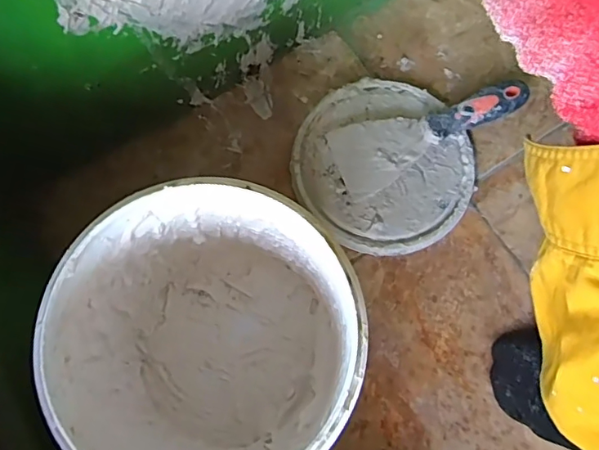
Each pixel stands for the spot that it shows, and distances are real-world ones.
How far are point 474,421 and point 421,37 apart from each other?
39.2 centimetres

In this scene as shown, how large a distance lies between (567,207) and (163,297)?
35.1cm

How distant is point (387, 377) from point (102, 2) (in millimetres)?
381

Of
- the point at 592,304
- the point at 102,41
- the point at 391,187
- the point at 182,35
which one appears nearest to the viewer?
the point at 592,304

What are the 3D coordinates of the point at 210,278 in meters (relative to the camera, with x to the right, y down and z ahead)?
(-0.083, 0.050, 0.480)

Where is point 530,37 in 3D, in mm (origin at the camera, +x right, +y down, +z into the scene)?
(102, -83, 229)

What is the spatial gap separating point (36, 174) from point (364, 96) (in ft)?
1.065

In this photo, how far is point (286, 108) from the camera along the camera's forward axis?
21.05 inches

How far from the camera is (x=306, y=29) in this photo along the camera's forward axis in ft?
1.800

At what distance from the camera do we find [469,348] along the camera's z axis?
47.5 cm

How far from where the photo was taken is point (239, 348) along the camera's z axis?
0.466m

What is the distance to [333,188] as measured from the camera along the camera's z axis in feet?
1.636

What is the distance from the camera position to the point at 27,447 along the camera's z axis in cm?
31.0

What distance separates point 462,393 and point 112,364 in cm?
30.1

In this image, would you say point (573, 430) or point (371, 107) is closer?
point (573, 430)

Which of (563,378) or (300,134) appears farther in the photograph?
(300,134)

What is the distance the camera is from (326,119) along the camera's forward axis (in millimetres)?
516

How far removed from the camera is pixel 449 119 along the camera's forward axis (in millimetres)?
497

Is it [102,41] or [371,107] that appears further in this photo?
[371,107]

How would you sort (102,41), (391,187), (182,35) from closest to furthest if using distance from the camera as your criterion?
(102,41), (182,35), (391,187)

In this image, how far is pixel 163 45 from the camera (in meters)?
0.447

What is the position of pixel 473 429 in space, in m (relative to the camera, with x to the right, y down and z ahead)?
(0.153, 0.180, 0.454)

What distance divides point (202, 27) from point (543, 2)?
313 mm
